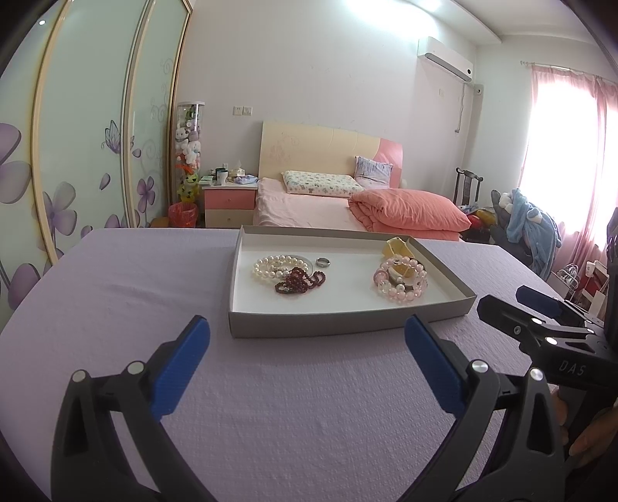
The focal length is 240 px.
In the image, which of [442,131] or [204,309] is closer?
[204,309]

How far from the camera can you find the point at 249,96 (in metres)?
1.784

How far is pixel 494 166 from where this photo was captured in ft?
6.828

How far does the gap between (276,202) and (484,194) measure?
252.5cm

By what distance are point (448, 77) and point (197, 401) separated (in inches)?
137.69

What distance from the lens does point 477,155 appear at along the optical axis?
7.631 ft

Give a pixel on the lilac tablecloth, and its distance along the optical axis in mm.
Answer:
(309, 405), 166 mm

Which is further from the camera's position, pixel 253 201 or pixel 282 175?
pixel 282 175

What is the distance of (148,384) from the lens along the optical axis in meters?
0.057

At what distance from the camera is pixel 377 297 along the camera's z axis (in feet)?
1.019

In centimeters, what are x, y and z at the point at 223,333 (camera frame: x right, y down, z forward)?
(-8.6, 8.3, 22.3)

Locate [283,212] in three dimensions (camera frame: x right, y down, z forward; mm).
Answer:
(-154, -245, 1452)

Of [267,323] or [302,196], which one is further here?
[302,196]

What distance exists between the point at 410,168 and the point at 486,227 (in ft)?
3.683

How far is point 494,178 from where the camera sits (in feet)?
6.865

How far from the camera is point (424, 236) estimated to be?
1283 mm

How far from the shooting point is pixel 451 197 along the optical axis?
2726 millimetres

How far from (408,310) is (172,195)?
2.314m
